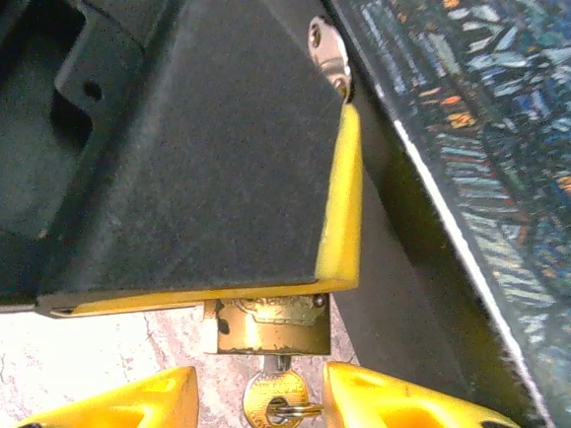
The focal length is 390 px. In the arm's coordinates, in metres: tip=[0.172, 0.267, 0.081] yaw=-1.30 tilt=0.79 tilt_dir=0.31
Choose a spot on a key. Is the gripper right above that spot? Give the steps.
Key: at (273, 402)
Going straight down, the gripper lands at: (261, 382)
Error right in the image ~ 0.003 m
Error up in the image ~ -0.004 m
Image right, in the arm's axes = (cos(yaw), sin(yaw)) = (cos(-1.30), sin(-1.30)) = (0.267, -0.964)
Image up, in the arm's axes = (-sin(yaw), cos(yaw)) = (0.964, 0.267)
Move = error right * image right + error up * image up = 0.003 * (0.267, -0.964) + (-0.004) * (0.964, 0.267) = (-0.003, -0.004) m
Target = tip + move = (0.172, 0.267) + (-0.003, -0.004) = (0.169, 0.263) m
Length of the move = sqrt((-0.003)**2 + (-0.004)**2) = 0.005 m
Lined up (within 0.02 m)? 0.005 < 0.02, so yes
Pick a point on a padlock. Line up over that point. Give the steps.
Padlock: at (270, 325)
Going straight down, the gripper lands at: (261, 382)
Error right in the image ~ 0.003 m
Error up in the image ~ 0.011 m
Image right, in the arm's axes = (cos(yaw), sin(yaw)) = (cos(-1.30), sin(-1.30)) = (0.267, -0.964)
Image up, in the arm's axes = (-sin(yaw), cos(yaw)) = (0.964, 0.267)
Move = error right * image right + error up * image up = 0.003 * (0.267, -0.964) + 0.011 * (0.964, 0.267) = (0.011, 0.000) m
Target = tip + move = (0.172, 0.267) + (0.011, 0.000) = (0.183, 0.267) m
Length of the move = sqrt(0.011**2 + 0.000**2) = 0.011 m
Lined up before moving (within 0.02 m)? 0.011 < 0.02, so yes
